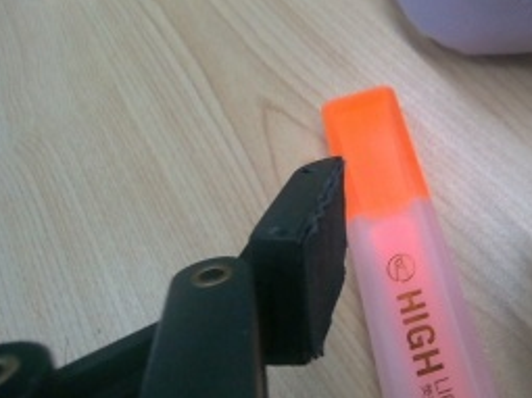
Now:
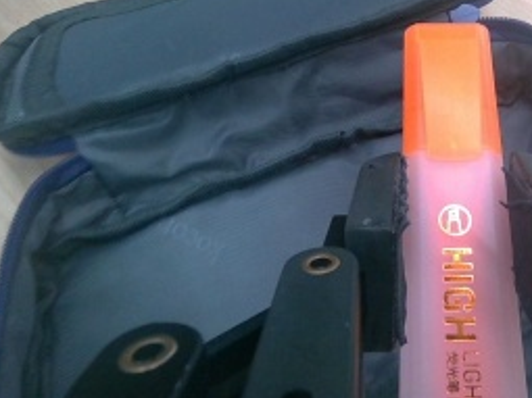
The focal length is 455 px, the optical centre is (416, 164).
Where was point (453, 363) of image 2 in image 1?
moved
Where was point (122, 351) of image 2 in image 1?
on the gripper
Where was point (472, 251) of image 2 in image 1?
moved
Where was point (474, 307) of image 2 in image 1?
moved
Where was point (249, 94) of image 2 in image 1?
out of view
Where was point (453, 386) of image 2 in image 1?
moved
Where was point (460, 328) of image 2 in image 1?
moved
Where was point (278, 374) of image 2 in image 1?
on the gripper
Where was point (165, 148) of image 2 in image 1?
out of view
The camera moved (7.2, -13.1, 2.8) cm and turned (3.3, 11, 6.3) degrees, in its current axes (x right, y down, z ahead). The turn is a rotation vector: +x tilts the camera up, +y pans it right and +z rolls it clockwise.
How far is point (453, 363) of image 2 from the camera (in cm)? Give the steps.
In image 1: it moved, so can't triangulate
Depth ~ 8.1 cm
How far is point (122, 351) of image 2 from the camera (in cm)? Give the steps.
In image 1: it moves with the camera, so can't triangulate
Depth ~ 5.5 cm
